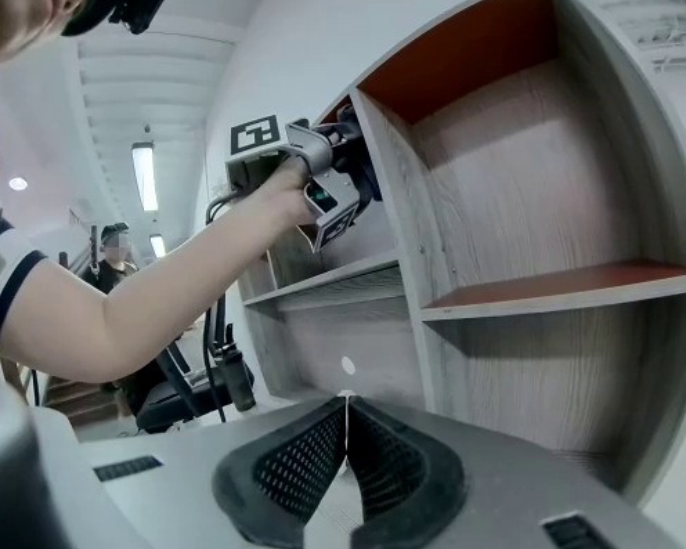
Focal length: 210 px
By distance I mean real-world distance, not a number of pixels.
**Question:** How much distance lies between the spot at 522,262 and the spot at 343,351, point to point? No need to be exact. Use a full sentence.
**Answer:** The estimated distance from the spot at 343,351 to the spot at 522,262 is 417 mm.

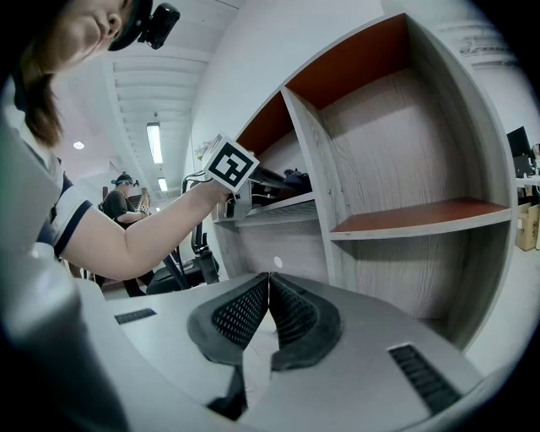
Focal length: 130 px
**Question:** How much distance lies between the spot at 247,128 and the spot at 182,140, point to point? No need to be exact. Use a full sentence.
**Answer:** The estimated distance from the spot at 182,140 to the spot at 247,128 is 2694 mm.

